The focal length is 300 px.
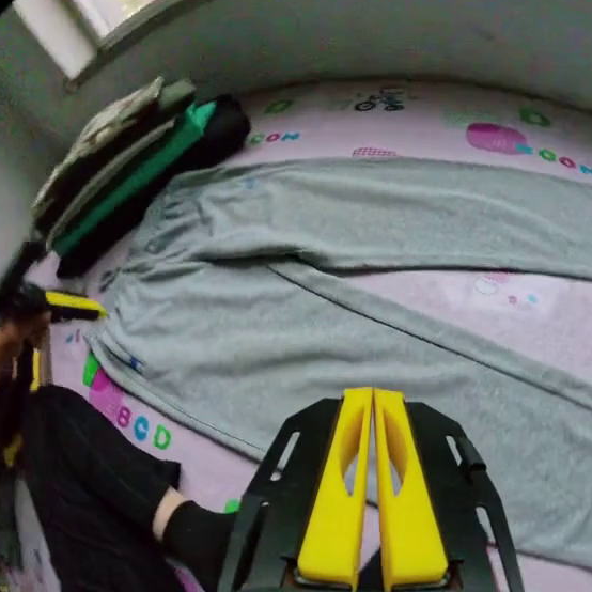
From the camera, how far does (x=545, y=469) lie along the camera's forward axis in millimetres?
255

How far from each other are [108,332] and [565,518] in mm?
941

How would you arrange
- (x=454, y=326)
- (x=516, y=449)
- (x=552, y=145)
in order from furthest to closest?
(x=552, y=145), (x=454, y=326), (x=516, y=449)

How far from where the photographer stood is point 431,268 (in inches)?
18.58

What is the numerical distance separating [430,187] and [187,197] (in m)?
0.585

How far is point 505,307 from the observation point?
39.5 centimetres

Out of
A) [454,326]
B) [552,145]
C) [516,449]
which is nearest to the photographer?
[516,449]

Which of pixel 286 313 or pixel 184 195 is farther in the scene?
pixel 184 195

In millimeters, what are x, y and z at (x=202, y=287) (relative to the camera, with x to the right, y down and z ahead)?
(-185, -22, 601)

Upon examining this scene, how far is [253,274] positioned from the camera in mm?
574

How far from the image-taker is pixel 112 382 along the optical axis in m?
0.598

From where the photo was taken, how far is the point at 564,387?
11.71 inches

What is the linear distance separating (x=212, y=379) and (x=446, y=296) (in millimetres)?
414

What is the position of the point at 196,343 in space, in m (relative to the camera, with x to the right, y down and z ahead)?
(-0.186, 0.079, 0.545)

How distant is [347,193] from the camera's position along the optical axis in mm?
618

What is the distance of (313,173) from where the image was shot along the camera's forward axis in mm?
678

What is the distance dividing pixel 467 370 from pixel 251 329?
35.6 centimetres

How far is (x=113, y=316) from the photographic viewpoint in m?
0.671

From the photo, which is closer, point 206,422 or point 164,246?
point 206,422

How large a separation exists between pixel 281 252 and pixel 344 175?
0.243 meters

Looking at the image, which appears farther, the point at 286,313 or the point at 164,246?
the point at 164,246

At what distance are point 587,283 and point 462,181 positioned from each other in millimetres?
323

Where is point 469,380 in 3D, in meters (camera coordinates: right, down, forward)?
(0.241, 0.110, 0.355)
